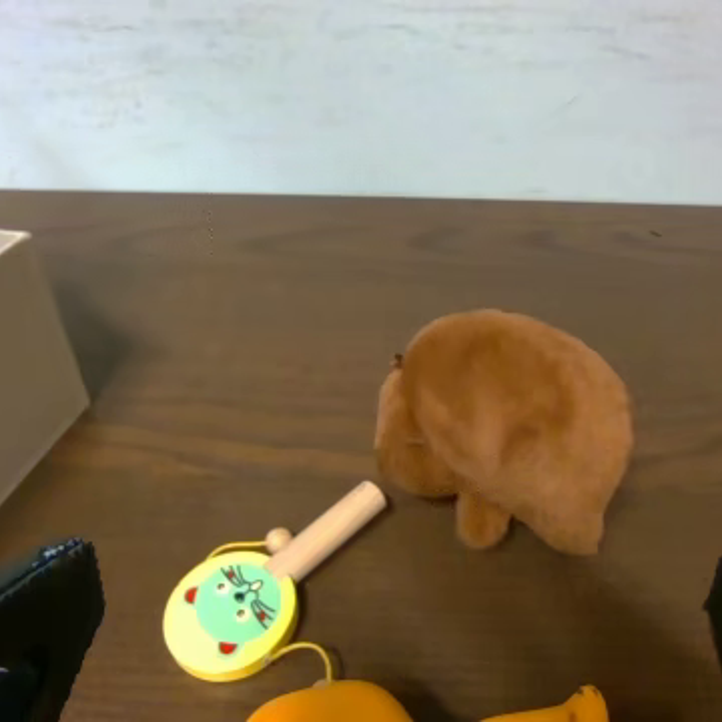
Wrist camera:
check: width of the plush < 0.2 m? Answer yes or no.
yes
